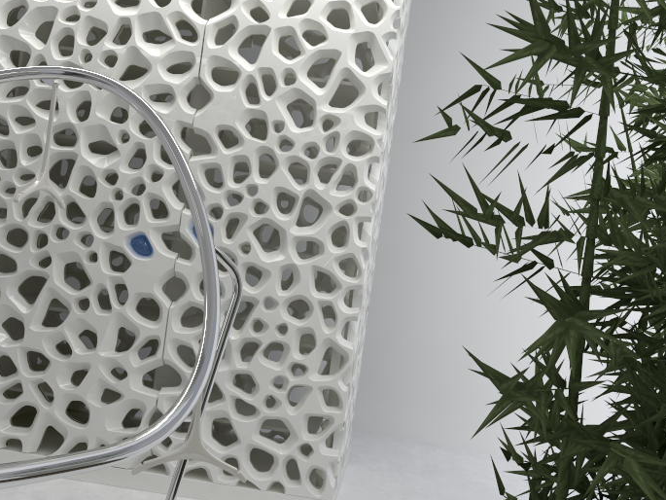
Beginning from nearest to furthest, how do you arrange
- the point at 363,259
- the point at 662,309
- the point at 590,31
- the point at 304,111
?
the point at 662,309, the point at 363,259, the point at 304,111, the point at 590,31

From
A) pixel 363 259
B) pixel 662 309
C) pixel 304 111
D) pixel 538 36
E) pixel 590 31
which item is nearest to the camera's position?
pixel 538 36

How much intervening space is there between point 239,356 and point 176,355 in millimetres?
342

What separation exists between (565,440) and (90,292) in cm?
341

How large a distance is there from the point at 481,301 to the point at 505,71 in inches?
70.1

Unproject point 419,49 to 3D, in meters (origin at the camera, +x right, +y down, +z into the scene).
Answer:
(0.67, -1.56, 6.74)

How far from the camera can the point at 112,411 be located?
15.1ft

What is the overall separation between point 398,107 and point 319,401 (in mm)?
2994

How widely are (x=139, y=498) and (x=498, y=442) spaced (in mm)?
3186

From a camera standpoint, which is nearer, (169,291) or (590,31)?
(169,291)

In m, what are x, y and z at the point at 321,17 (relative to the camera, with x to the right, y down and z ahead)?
(-0.06, -1.21, 4.54)

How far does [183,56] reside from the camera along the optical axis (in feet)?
15.2

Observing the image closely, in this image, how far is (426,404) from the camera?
6712mm

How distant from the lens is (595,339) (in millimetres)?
1501

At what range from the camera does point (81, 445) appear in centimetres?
498

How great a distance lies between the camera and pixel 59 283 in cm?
467

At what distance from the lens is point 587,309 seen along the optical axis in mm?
1655

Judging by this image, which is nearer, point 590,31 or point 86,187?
point 86,187

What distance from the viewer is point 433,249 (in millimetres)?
6717

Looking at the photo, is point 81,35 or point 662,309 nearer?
point 662,309

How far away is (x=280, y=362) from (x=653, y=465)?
294cm

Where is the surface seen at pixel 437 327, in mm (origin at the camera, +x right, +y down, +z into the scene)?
(814, 605, 6709)

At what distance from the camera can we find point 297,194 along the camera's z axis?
453 cm
